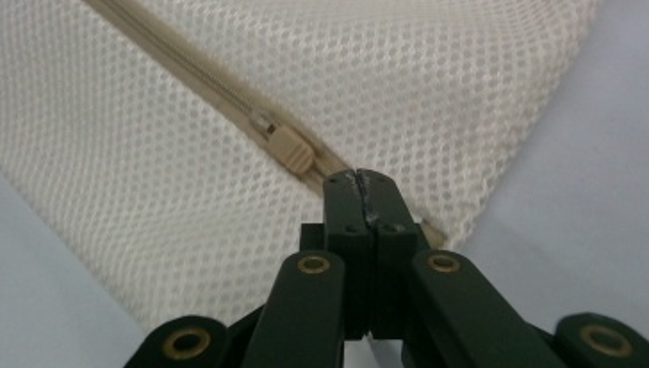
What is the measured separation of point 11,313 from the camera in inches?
5.88

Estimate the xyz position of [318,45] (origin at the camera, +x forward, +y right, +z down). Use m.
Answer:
(0.141, -0.002, -0.050)

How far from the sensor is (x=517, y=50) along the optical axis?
12.4 cm

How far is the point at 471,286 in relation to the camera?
0.215 feet

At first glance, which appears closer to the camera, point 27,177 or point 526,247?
point 526,247

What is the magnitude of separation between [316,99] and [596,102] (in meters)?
0.097

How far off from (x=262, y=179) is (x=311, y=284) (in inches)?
2.82

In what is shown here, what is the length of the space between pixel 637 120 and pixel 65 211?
206 millimetres

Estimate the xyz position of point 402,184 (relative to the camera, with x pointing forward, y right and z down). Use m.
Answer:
(0.117, 0.024, 0.000)

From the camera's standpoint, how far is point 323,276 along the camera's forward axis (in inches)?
2.73

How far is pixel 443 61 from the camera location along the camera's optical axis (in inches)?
4.96

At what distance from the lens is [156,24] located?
0.164 m

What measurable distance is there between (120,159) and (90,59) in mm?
49

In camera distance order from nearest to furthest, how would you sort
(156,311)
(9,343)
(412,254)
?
(412,254) < (156,311) < (9,343)

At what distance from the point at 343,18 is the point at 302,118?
0.146 ft

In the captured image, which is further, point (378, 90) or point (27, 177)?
point (27, 177)

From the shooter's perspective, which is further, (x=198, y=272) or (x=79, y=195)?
(x=79, y=195)

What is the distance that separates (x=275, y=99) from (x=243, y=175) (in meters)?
0.031

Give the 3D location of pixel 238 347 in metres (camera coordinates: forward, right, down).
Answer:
(0.060, -0.014, 0.026)

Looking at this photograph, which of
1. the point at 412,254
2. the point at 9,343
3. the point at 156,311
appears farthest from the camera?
the point at 9,343

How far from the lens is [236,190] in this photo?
5.33 inches

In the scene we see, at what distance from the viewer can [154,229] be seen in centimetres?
13.5

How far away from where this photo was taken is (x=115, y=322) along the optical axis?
5.34 inches
